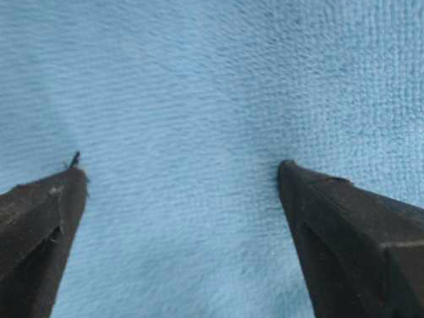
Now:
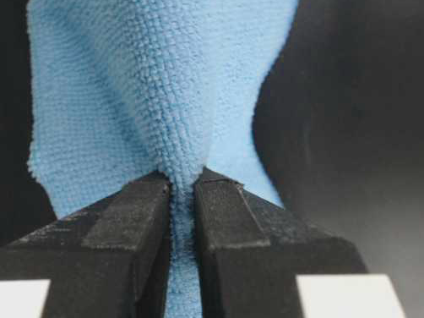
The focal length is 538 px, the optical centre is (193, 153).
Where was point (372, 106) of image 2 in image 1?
out of view
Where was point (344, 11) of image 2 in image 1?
out of view
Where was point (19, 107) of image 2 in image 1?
out of view
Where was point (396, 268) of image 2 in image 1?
out of view
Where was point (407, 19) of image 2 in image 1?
out of view
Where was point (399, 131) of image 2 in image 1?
out of view
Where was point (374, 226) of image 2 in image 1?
out of view
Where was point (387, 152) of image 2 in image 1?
out of view
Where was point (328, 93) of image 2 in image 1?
out of view
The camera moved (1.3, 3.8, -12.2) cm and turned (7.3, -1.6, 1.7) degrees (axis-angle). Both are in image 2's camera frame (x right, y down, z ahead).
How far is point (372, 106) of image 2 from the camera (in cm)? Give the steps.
In image 1: out of view, so can't triangulate
Estimated depth: about 26.0 cm
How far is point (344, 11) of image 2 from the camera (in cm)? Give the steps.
In image 1: out of view, so can't triangulate
Estimated depth: about 25.4 cm
